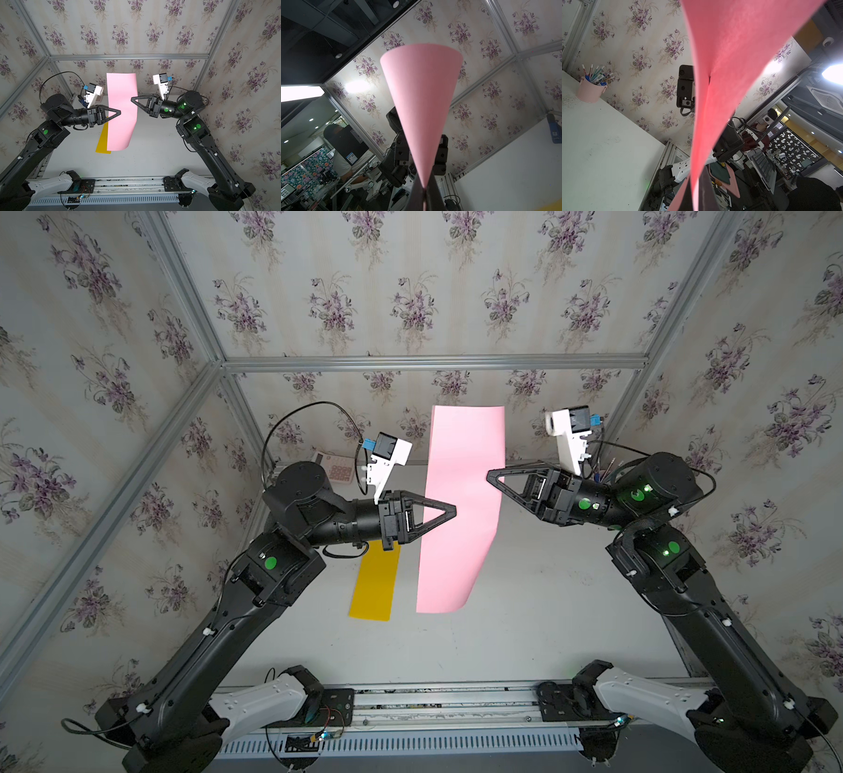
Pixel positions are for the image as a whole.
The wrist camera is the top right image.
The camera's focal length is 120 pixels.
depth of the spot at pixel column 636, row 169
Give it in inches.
22.0 inches
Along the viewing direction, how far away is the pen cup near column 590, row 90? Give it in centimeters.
57.9 centimeters
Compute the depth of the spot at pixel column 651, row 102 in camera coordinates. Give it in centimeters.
76.0 centimeters
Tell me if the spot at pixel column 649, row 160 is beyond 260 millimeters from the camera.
yes
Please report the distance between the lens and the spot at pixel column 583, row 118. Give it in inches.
21.2 inches
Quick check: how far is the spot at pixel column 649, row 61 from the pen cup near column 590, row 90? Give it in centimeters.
32.5 centimeters
